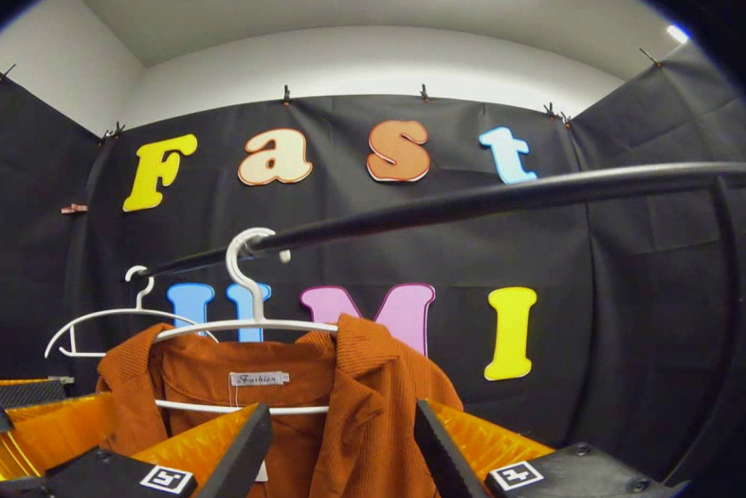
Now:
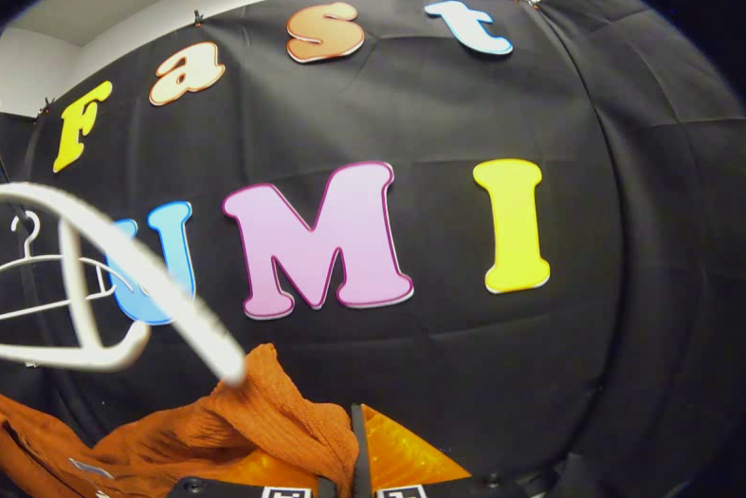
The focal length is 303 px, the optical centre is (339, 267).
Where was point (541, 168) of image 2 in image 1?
[537, 293]
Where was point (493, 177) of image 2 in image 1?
[502, 300]
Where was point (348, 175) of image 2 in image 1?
[402, 291]
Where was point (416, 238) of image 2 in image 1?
[441, 340]
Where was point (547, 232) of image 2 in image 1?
[533, 340]
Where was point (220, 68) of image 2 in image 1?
[308, 166]
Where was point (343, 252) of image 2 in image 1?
hidden
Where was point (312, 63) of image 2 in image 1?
[385, 182]
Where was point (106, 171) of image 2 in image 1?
[186, 231]
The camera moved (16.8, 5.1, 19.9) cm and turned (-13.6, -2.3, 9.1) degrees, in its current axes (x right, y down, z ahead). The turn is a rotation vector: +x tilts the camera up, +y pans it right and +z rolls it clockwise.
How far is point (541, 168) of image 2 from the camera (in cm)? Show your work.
Same point in image 1: (537, 293)
Lens distortion: too large to triangulate
Estimated depth ≈ 50.0 cm
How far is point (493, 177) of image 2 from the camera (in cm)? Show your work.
Same point in image 1: (502, 300)
Lens distortion: too large to triangulate
Estimated depth ≈ 51.0 cm
